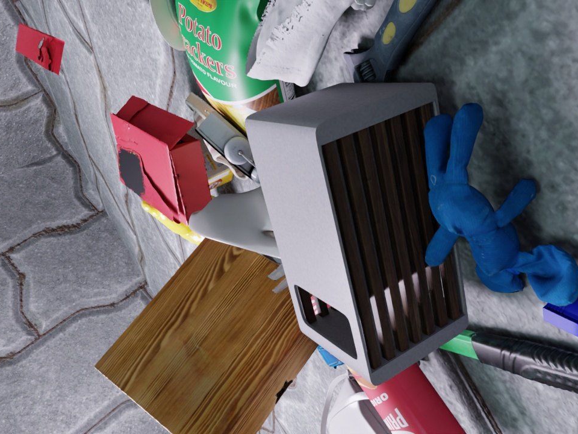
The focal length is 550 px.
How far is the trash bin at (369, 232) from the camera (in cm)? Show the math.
Edge pixels: (331, 86), (404, 370)
Actual size: about 26.0 cm
Apparent size = sqrt((404 - 331)^2 + (370 - 86)^2) = 293 px
Depth = focal length * actual size / apparent size = 550 * 26.0 / 293 = 48.8 cm
